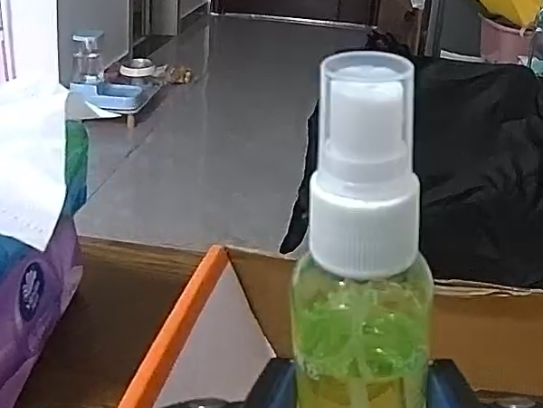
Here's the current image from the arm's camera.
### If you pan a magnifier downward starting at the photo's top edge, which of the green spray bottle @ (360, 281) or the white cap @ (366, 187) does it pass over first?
the white cap

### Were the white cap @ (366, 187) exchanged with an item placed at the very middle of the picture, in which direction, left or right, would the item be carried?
right

